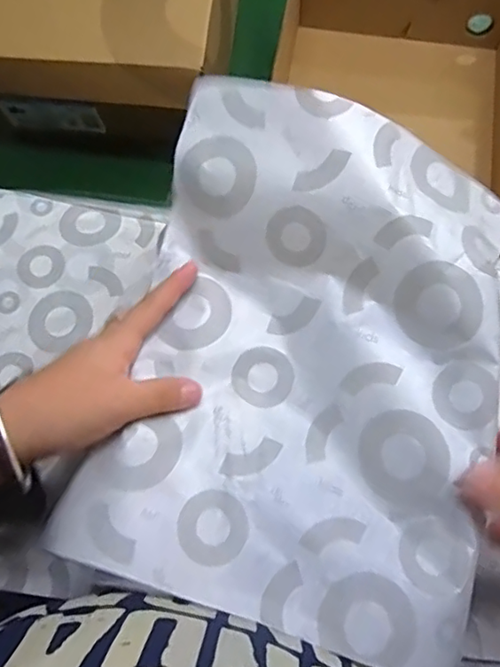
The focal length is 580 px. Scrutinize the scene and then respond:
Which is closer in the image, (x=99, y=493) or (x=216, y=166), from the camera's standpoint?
(x=99, y=493)

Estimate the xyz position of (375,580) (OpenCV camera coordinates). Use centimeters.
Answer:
(6.3, 12.4, 29.3)

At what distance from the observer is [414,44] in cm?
62.5

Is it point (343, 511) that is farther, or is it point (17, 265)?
point (17, 265)

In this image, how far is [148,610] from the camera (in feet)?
0.861

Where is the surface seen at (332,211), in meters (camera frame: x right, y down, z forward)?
(0.047, -0.069, 0.323)

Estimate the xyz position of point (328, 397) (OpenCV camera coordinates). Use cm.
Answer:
(4.5, 3.6, 32.9)

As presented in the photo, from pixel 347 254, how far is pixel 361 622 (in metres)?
0.192

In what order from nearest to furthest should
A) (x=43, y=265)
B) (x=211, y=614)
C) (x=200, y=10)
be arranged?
(x=211, y=614) < (x=43, y=265) < (x=200, y=10)

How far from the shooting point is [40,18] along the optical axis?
0.526 m

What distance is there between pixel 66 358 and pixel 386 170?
20.6 cm

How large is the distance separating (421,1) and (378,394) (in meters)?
0.478

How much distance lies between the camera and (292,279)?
1.127 ft

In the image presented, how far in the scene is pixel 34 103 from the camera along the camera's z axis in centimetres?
57.6

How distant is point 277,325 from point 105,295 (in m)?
0.160

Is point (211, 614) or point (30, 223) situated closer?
point (211, 614)

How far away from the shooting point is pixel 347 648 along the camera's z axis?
282mm

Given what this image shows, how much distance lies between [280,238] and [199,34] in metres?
0.287

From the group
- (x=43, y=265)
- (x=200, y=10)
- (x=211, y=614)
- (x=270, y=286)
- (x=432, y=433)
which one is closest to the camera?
(x=211, y=614)

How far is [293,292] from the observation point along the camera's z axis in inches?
13.51

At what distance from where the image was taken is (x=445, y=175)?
344mm

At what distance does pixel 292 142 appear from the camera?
324 mm

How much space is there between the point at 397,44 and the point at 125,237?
398 millimetres
